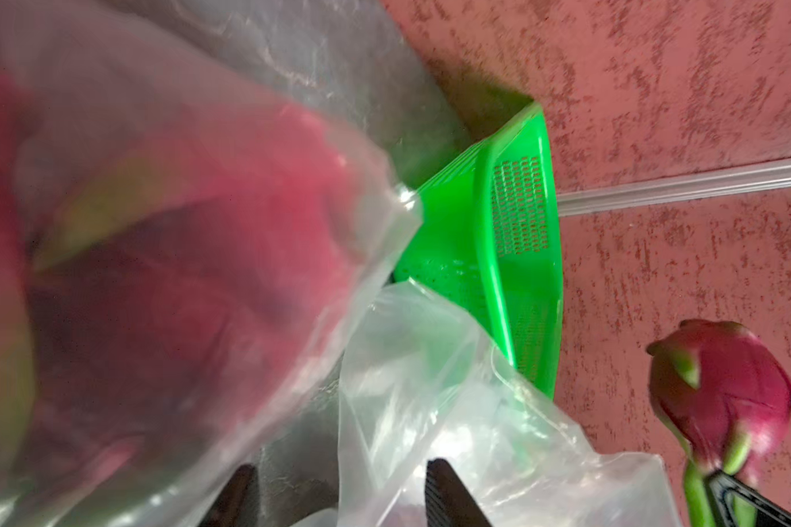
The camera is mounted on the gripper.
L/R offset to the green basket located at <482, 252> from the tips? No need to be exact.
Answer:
About 0.09 meters right.
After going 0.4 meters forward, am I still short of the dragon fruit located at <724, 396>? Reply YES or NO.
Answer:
NO
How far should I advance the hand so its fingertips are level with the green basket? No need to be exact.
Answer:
0.16 meters forward.
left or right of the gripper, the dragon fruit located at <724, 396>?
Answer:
Pretty sure it's right.
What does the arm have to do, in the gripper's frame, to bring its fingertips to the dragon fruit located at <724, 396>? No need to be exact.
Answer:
It's 0.31 meters right, 0.15 meters down and 0.17 meters forward.
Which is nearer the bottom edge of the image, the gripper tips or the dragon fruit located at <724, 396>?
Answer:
The gripper tips are closer to the bottom edge than the dragon fruit located at <724, 396>.
